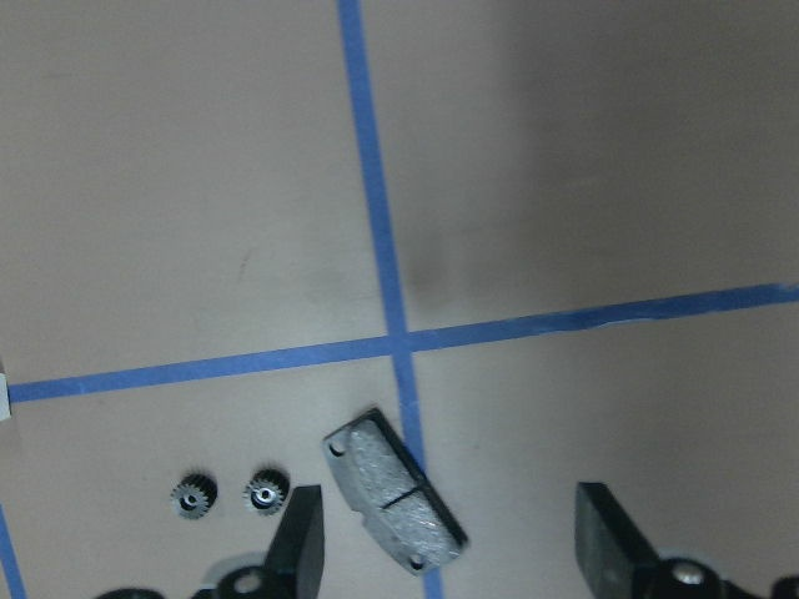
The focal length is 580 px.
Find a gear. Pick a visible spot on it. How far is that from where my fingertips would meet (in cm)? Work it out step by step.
Where the fingertips would meet: pixel (447, 509), depth ~ 16.0 cm
Gear: pixel (192, 498), depth ~ 31.8 cm
Ahead = object depth - fingertip depth = 31.8 - 16.0 = 15.8 cm
Right of the fingertips ~ -12.8 cm
Down from the fingertips ~ 5.1 cm
Straight-line distance = sqrt(ahead**2 + right**2 + down**2) = sqrt(15.8**2 + (-12.8)**2 + 5.1**2) = 21.0 cm
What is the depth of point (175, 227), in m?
0.292
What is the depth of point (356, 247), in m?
0.284
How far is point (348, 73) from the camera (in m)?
0.269
